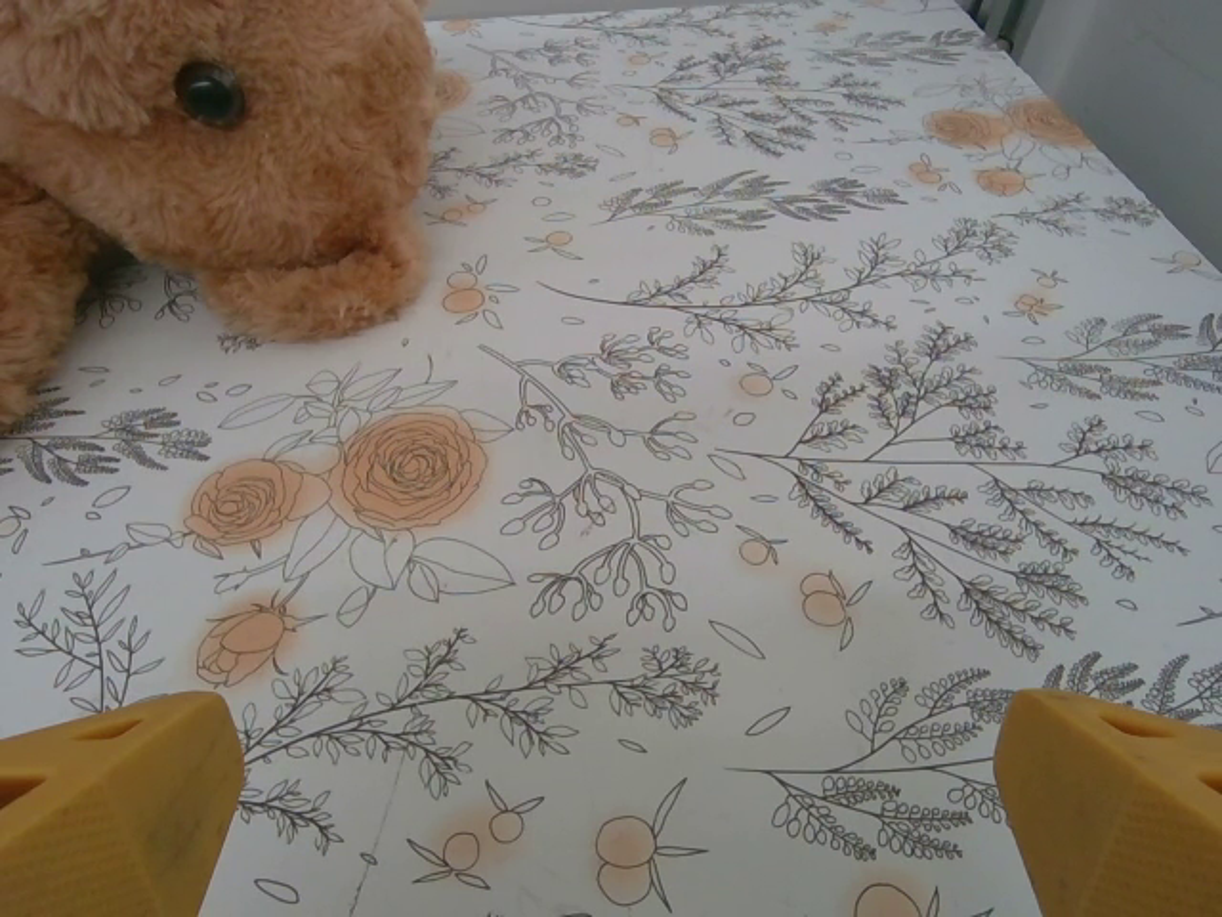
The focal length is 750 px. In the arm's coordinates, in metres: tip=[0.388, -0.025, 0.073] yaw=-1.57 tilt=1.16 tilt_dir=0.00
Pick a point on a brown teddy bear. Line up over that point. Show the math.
Brown teddy bear: pixel (212, 155)
Where the gripper would land: (622, 846)
Error right in the image: about -0.102 m
Error up in the image: about 0.149 m
Image right, in the arm's axes = (cos(yaw), sin(yaw)) = (cos(-1.57), sin(-1.57)) = (0.001, -1.000)
Image up, in the arm's axes = (-sin(yaw), cos(yaw)) = (1.000, 0.001)
Move = error right * image right + error up * image up = -0.102 * (0.001, -1.000) + 0.149 * (1.000, 0.001) = (0.149, 0.102) m
Goal = tip + move = (0.388, -0.025) + (0.149, 0.102) = (0.537, 0.077) m
Distance to move = sqrt(0.149^2 + 0.102^2) = 0.181 m
Lined up already (within 0.02 m)? 0.181 >= 0.02, so no
